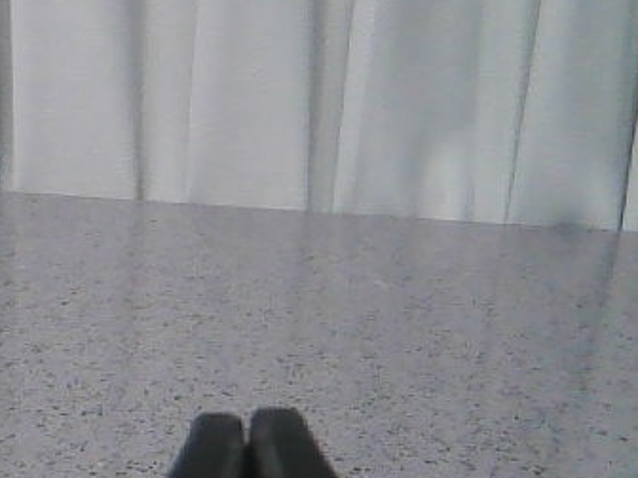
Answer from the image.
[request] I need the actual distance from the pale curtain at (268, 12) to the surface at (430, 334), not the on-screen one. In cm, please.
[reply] 31.8
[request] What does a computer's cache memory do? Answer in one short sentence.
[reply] It keeps frequently used data close at hand so the processor can get it quickly.
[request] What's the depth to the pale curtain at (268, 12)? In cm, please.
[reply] 72.9
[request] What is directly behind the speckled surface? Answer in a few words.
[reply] A pale curtain
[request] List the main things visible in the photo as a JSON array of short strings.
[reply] ["curtain", "speckled grey surface", "dark gripper fingers"]
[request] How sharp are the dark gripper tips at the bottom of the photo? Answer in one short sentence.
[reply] The dark gripper tips look blurry and out of focus.
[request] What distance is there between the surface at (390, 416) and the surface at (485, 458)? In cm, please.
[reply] 4.9
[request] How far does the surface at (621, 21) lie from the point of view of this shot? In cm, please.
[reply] 75.7
